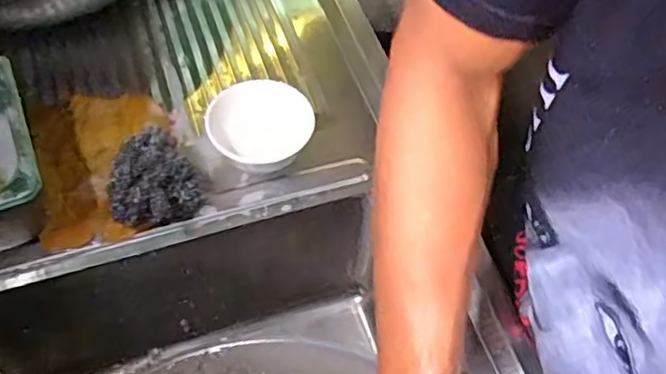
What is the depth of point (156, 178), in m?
0.562
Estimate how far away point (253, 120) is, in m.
0.605
